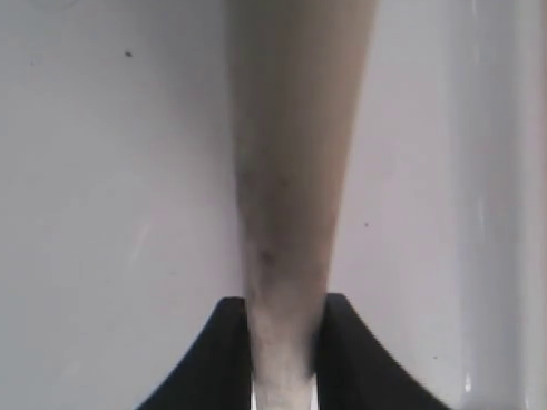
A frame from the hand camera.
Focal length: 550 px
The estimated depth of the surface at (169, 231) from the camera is 144 millimeters.
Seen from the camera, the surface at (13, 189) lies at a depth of 136 millimeters.
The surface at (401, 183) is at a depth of 147 millimeters.
